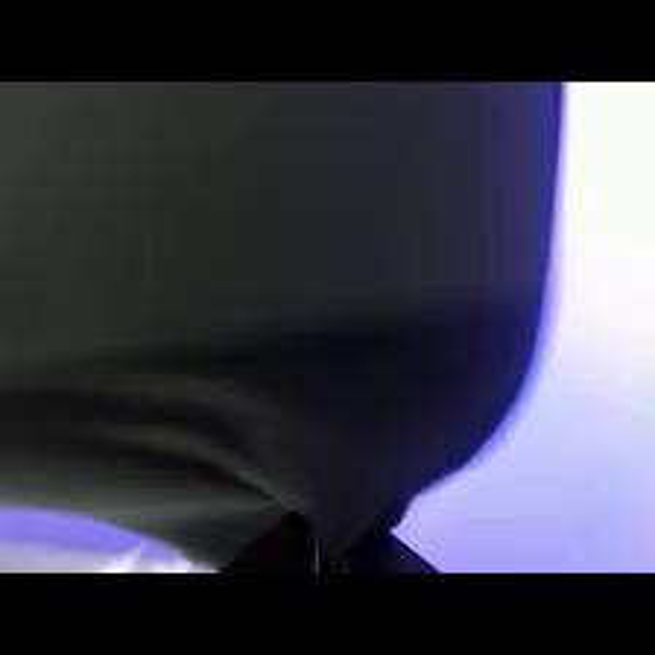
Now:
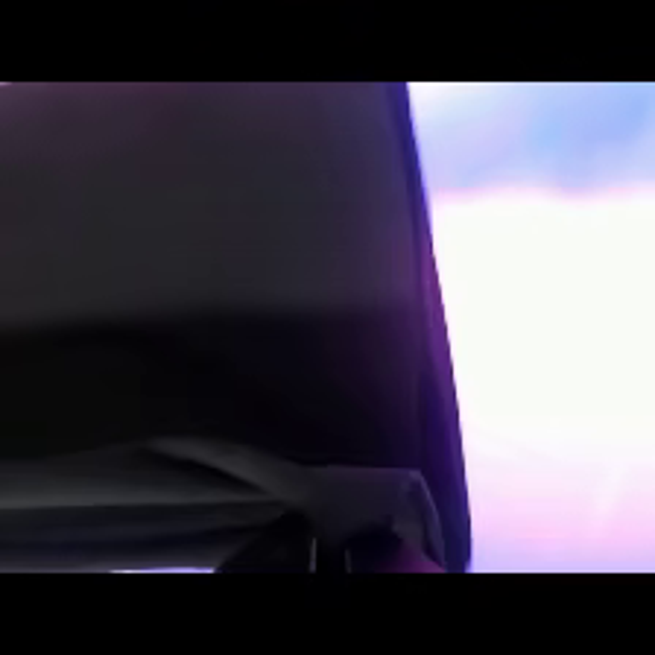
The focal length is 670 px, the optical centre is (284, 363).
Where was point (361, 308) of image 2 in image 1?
out of view
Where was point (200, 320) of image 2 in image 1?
out of view
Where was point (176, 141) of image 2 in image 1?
out of view
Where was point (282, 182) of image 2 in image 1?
out of view
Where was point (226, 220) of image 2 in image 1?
out of view
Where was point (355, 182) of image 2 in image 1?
out of view
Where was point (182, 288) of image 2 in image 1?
out of view
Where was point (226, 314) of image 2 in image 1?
out of view
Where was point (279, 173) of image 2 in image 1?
out of view
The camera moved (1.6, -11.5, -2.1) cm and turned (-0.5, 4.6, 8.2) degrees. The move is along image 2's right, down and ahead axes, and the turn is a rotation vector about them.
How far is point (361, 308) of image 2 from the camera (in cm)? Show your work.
In image 1: out of view, so can't triangulate
Depth by eye ≈ 20.7 cm
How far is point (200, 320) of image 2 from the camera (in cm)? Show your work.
In image 1: out of view, so can't triangulate
Depth by eye ≈ 21.1 cm
